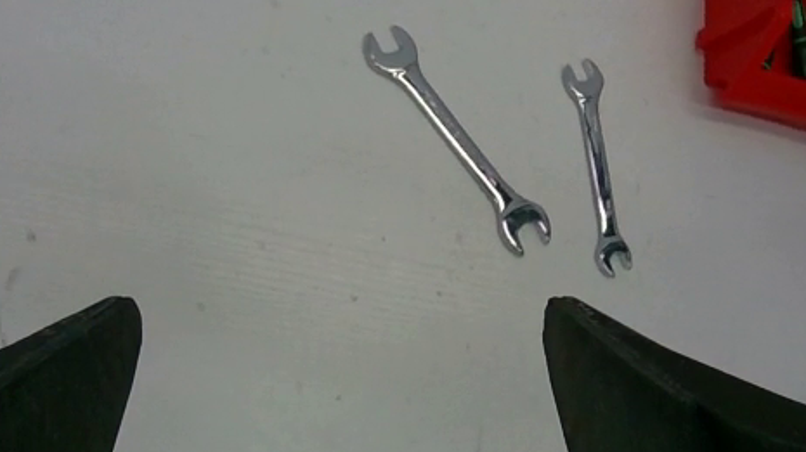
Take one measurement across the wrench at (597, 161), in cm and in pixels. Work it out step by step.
Physical span: about 12.2 cm
Endpoints: (582, 79), (614, 254)
Span in pixels = sqrt((614 - 582)^2 + (254 - 79)^2) = 178 px
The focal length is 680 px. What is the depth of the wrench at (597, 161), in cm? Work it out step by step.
Distance = focal length * physical span / span in pixels = 680 * 12.2 / 178 = 46.6 cm
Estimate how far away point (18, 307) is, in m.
0.34
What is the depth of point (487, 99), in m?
0.44
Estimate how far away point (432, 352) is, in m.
0.40
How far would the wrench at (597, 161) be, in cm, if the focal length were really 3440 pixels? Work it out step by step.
Distance = focal length * physical span / span in pixels = 3440 * 12.2 / 178 = 235.8 cm
